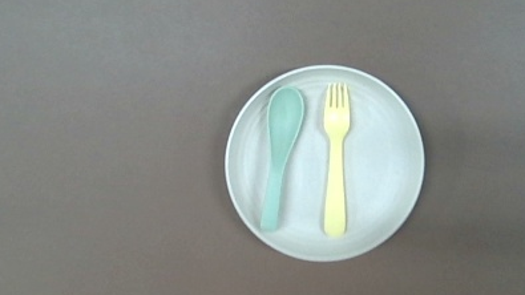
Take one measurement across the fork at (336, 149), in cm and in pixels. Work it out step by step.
True size ≈ 15.7 cm
Edge pixels: (336, 84), (336, 235)
Size in pixels = 235 − 84 = 151 px
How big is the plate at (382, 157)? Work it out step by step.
True size ≈ 20.2 cm
Edge pixels: (225, 163), (423, 163)
Size in pixels = 423 − 225 = 198 px
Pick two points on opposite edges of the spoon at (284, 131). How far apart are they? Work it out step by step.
True size ≈ 13.1 cm
Edge pixels: (279, 211), (287, 86)
Size in pixels = √((287 − 279)² + (211 − 86)²) = 125 px
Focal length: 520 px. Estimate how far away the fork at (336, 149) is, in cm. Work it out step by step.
Distance from the camera = focal length × true size / size in pixels = 520 × 15.7 / 151 = 54.1 cm
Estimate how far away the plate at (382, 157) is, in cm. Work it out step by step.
Distance from the camera = focal length × true size / size in pixels = 520 × 20.2 / 198 = 53.1 cm
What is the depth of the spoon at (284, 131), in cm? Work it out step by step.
Distance from the camera = focal length × true size / size in pixels = 520 × 13.1 / 125 = 54.5 cm
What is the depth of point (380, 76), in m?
0.519
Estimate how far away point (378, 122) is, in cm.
52.6
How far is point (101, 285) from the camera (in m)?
0.588
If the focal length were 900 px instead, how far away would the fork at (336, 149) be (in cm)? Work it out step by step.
Distance from the camera = focal length × true size / size in pixels = 900 × 15.7 / 151 = 93.6 cm
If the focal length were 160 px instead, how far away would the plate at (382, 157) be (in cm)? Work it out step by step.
Distance from the camera = focal length × true size / size in pixels = 160 × 20.2 / 198 = 16.3 cm
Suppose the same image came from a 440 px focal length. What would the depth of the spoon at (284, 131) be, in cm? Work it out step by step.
Distance from the camera = focal length × true size / size in pixels = 440 × 13.1 / 125 = 46.1 cm
